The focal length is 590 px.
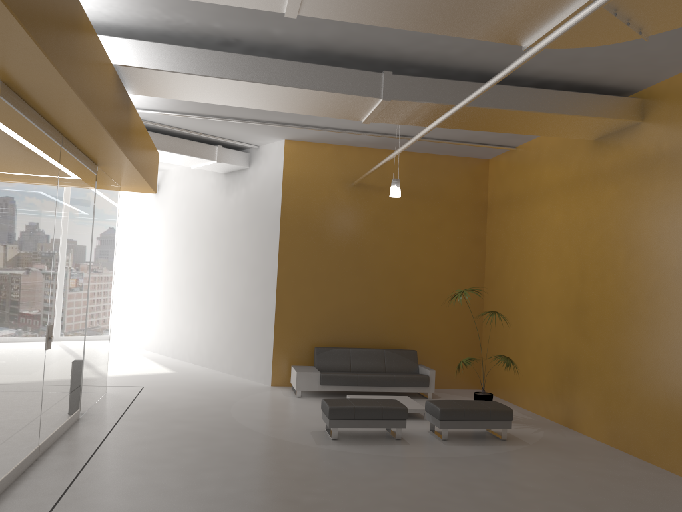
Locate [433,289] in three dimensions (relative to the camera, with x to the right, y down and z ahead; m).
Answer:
(1.77, 0.64, 11.31)

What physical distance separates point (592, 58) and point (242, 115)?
5212 millimetres

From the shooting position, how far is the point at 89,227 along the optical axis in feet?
24.9

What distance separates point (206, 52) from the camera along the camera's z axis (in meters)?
6.33

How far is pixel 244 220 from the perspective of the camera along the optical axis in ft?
38.5

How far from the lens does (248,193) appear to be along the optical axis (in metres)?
11.7

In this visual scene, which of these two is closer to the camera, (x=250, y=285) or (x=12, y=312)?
(x=12, y=312)

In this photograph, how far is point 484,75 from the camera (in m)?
7.16

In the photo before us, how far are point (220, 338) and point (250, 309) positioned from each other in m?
1.28

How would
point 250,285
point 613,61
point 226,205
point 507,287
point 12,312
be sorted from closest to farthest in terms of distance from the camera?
point 12,312 < point 613,61 < point 507,287 < point 250,285 < point 226,205

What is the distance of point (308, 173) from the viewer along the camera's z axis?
1093 cm

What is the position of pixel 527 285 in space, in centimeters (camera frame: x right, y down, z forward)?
(312, 48, 987)

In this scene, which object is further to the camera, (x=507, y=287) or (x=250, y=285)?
(x=250, y=285)

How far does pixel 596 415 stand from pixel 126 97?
7176mm

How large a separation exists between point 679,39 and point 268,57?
4356mm

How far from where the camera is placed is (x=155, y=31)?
20.8 ft

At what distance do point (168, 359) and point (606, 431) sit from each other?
9.40m

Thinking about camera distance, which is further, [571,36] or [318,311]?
[318,311]

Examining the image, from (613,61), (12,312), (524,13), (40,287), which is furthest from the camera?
(613,61)

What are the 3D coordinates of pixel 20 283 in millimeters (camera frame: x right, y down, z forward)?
(-2784, 240, 5128)

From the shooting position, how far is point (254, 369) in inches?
436

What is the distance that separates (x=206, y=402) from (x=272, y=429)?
1.87 metres

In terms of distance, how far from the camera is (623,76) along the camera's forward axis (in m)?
6.95
